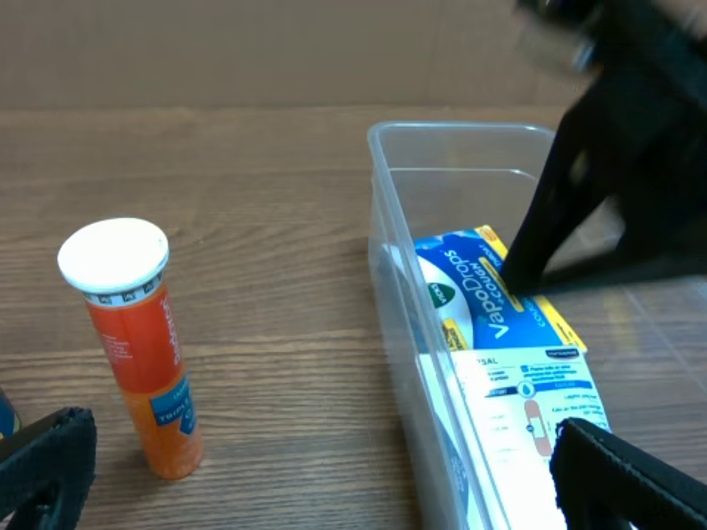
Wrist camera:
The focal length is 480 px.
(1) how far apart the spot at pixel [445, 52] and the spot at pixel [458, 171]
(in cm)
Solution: 29.8 cm
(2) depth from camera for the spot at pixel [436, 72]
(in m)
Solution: 0.591 m
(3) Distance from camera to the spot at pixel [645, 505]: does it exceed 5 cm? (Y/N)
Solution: Y
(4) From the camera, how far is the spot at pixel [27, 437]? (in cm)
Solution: 7.3 cm
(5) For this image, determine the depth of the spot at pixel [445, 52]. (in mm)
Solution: 578 mm
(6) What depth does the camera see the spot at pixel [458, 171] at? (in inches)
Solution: 13.7 in
